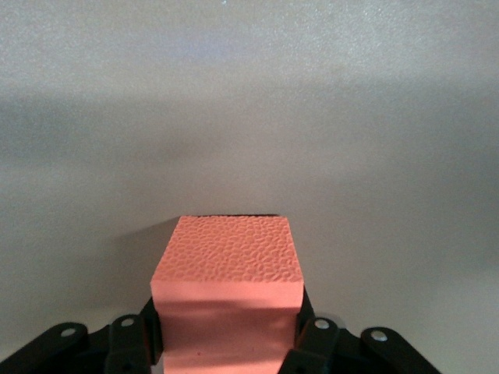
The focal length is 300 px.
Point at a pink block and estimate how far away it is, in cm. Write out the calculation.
Pixel: (228, 280)
Edges: (152, 294), (302, 294)
Span in pixels = 302 - 152 = 150 px
True span: about 5.8 cm
Distance from the camera = focal length * true span / span in pixels = 300 * 5.8 / 150 = 11.6 cm
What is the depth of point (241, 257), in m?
0.131
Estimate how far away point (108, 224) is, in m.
0.162
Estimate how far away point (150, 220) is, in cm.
16.4
